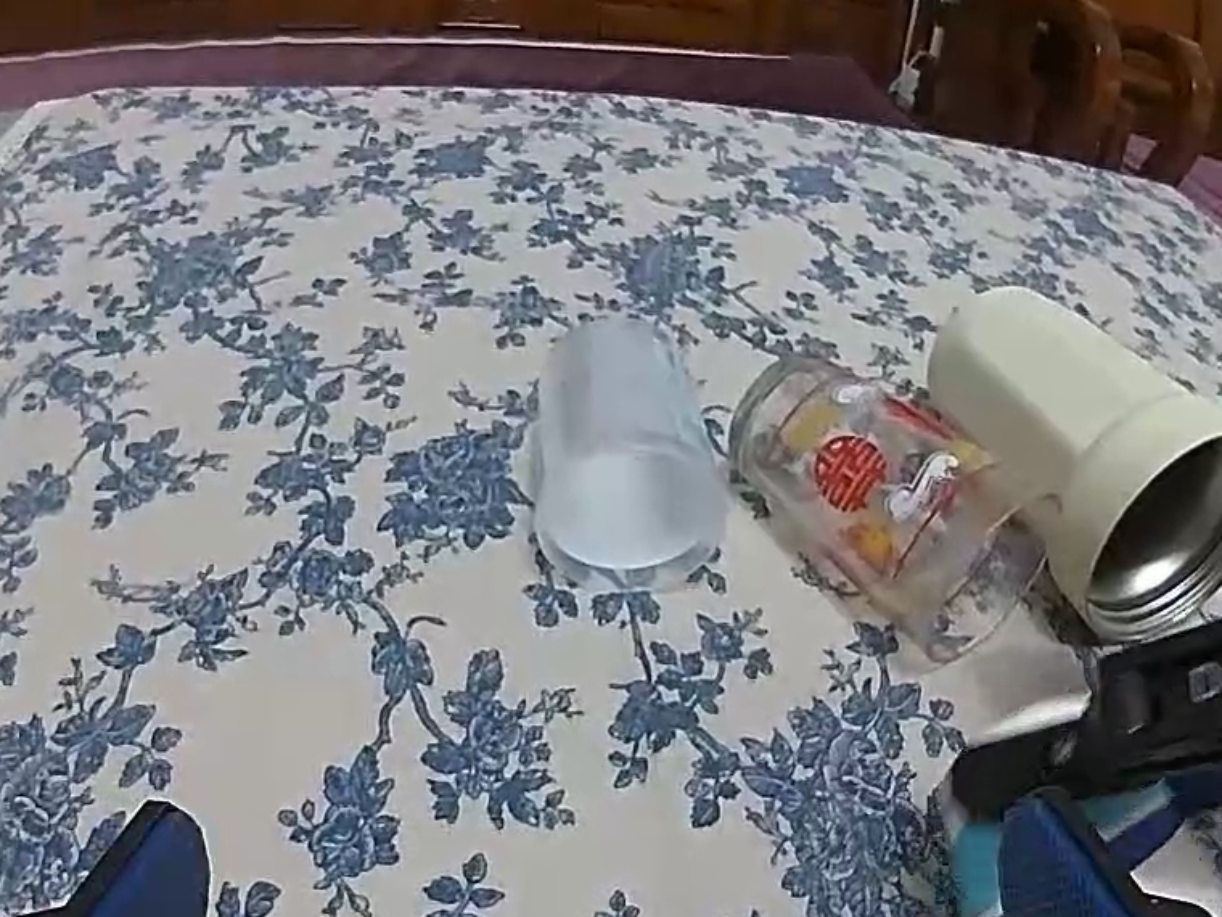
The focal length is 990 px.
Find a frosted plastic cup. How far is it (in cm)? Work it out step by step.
Location: (629, 488)
Edge pixels: (629, 319), (629, 589)
Size in the image = 589 − 319 = 270 px
Physical size ≈ 9.1 cm
Depth = focal length × physical size ÷ size in the image = 990 × 9.1 ÷ 270 = 33.4 cm
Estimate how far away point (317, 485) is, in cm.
33.6
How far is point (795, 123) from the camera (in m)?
0.706
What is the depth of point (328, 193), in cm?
51.7
